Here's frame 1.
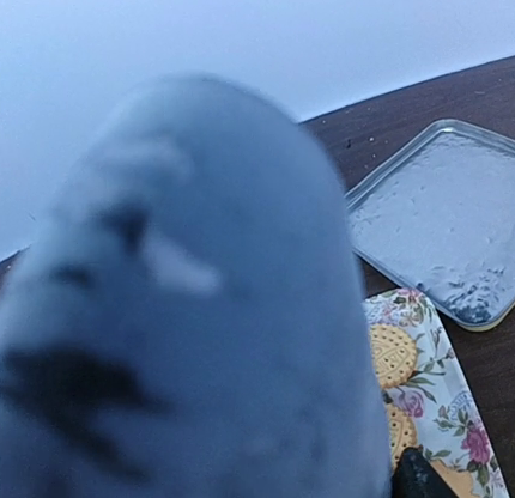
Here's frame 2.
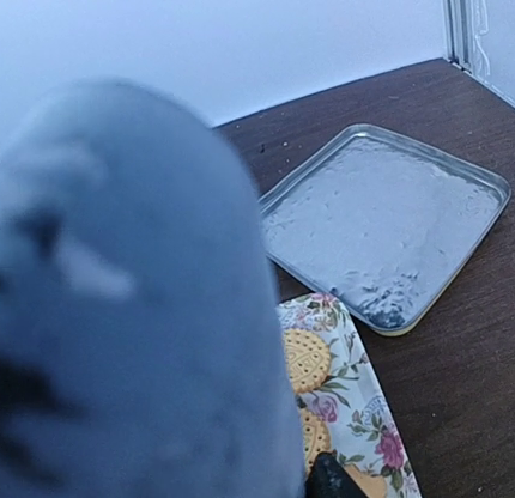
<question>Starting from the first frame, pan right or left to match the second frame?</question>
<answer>right</answer>
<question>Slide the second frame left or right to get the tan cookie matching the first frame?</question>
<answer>right</answer>
